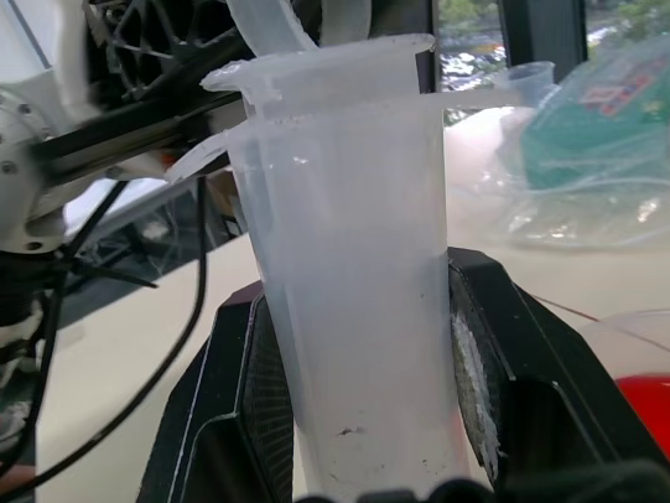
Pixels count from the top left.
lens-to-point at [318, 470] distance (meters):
0.09
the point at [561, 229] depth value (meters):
0.42
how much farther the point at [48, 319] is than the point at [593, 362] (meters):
0.18
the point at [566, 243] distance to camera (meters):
0.41
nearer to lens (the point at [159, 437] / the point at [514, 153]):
point at [159, 437]
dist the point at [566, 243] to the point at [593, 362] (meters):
0.38
